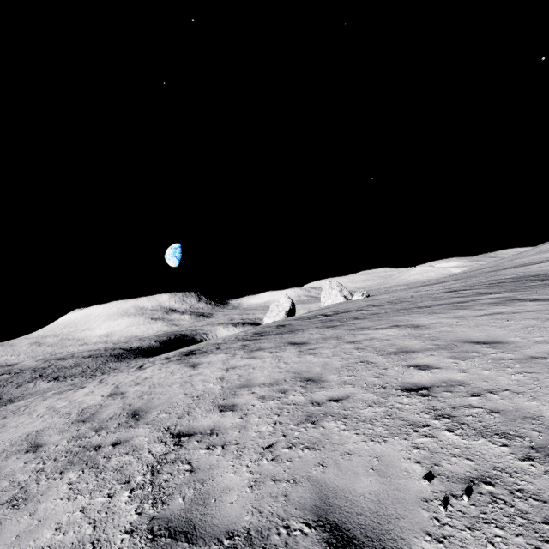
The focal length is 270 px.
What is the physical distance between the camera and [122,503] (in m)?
3.33

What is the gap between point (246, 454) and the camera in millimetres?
3852

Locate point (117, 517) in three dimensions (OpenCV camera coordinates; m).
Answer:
(-1.76, 2.74, 3.09)

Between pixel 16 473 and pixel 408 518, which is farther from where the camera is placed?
pixel 16 473

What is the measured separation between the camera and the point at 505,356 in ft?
17.4

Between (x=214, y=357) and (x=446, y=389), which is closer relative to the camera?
(x=446, y=389)

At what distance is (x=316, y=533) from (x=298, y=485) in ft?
2.08

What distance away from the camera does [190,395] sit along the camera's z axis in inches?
275

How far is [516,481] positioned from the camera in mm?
2533

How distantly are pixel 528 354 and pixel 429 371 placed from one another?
1838mm

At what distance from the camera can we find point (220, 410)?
18.4 feet

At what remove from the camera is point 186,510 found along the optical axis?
2988 millimetres

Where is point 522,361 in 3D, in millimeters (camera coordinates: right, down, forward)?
(4467, 1566, 4938)

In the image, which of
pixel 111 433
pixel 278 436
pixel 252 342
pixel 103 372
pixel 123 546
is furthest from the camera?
pixel 103 372

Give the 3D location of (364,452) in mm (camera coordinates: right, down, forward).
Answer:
(1105, 2195, 3385)

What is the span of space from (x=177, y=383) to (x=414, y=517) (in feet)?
25.4

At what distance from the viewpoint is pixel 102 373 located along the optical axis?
74.9 metres

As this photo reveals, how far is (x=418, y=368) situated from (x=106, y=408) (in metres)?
7.98

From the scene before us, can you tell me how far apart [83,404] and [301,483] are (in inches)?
340

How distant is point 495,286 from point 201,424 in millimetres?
16901

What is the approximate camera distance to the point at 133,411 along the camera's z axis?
677 cm

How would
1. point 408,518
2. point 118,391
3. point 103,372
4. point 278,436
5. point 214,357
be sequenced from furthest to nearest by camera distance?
point 103,372
point 214,357
point 118,391
point 278,436
point 408,518

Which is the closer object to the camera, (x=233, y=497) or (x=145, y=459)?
(x=233, y=497)
